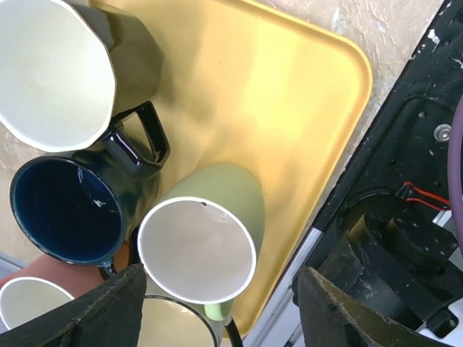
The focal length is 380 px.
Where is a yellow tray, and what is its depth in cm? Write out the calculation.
Pixel: (262, 96)
Endpoints: (163, 169), (370, 92)
Span in pixels = √((370 - 163)² + (169 - 92)²) = 221 px
True span ≈ 18.1 cm
Depth = focal length · true span / span in pixels = 380 · 18.1 / 221 = 31.1 cm
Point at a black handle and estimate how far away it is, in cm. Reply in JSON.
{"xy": [141, 166], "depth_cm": 23.0}
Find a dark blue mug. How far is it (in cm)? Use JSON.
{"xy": [82, 191], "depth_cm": 33.9}
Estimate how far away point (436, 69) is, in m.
0.264
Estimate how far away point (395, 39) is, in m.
0.263
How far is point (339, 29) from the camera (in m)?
0.267
